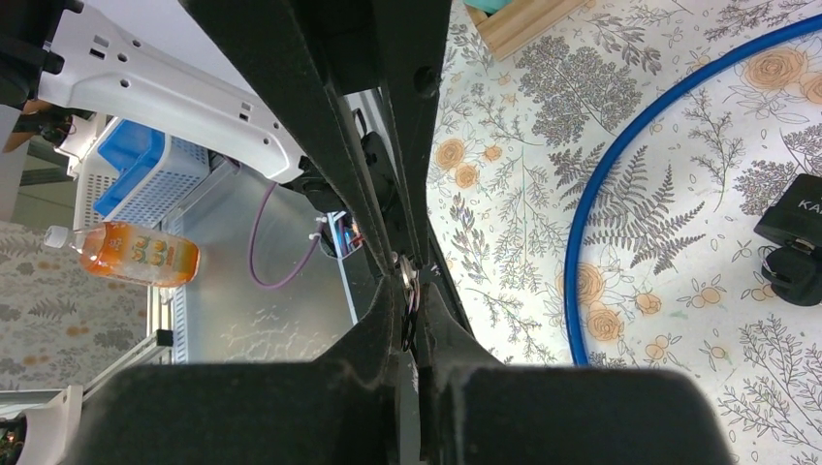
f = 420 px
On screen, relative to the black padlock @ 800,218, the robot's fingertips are lower.
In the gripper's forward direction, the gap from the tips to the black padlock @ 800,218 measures 0.112 m.
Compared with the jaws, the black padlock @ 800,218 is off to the right.
